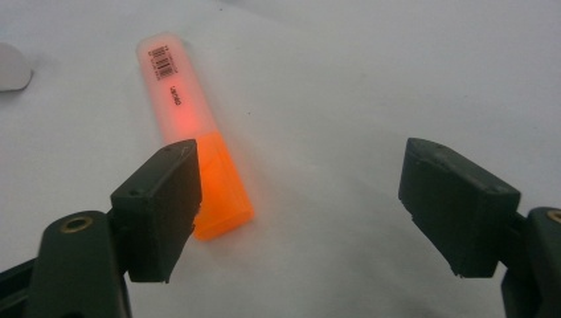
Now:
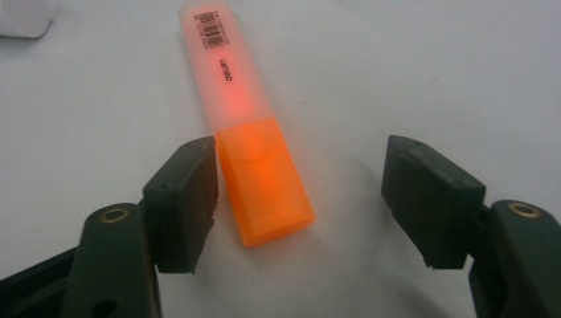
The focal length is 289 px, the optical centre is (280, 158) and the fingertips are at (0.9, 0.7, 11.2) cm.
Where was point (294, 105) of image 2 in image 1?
[240, 116]
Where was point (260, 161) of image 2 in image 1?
[205, 168]
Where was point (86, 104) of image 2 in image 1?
[66, 140]
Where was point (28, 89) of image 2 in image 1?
[18, 134]
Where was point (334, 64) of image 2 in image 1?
[275, 75]
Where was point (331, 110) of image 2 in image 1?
[274, 117]
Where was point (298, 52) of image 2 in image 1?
[243, 69]
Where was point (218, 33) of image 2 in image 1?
[168, 65]
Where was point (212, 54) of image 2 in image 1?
[164, 84]
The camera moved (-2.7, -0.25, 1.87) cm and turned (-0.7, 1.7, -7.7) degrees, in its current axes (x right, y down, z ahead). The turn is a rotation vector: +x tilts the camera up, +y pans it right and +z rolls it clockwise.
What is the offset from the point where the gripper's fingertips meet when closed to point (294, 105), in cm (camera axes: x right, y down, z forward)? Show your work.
Match in image 1: (240, 116)
Lens distortion: small
With the camera's turn undone = (240, 116) rotated by (0.7, -1.7, 7.7) degrees = (237, 107)
Shift in x = 237 - 294 = -57 px
Pixels from centre = 237 - 280 = -43 px
Depth = (focal length · move right - pixels from centre · move ahead) / shift = (289 · (-2.7) - (-43) · 1.87) / (-57) = (-780.3 - (-80.41)) / (-57) = -699.89 / (-57) = 12.3 cm
Right of the camera = (x - centre x) · depth / focal length = (294 - 280) · 12.3 / 289 = 0.6 cm
Down from the camera = (y - centre y) · depth / focal length = (105 - 158) · 12.3 / 289 = -2.3 cm
Offset = (right, down, depth) - fingertips = (0.6, -2.3, 12.3) - (0.9, 0.7, 11.2) = (-0.3, -3.0, 1.1) cm
Is that point where the fingertips would close? no
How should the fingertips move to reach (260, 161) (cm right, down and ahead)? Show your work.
Match in image 1: (205, 168)
Lens distortion: small
With the camera's turn undone = (205, 168) rotated by (0.7, -1.7, 7.7) degrees = (195, 154)
Shift in x = 195 - 260 = -65 px
Pixels from centre = 195 - 280 = -85 px
Depth = (focal length · move right - pixels from centre · move ahead) / shift = (289 · (-2.7) - (-85) · 1.87) / (-65) = (-780.3 - (-158.95)) / (-65) = -621.35 / (-65) = 9.6 cm
Right of the camera = (x - centre x) · depth / focal length = (260 - 280) · 9.6 / 289 = -0.7 cm
Down from the camera = (y - centre y) · depth / focal length = (161 - 158) · 9.6 / 289 = 0.1 cm
Offset = (right, down, depth) - fingertips = (-0.7, 0.1, 9.6) - (0.9, 0.7, 11.2) = (-1.6, -0.6, -1.6) cm
Is that point where the fingertips would close? maybe
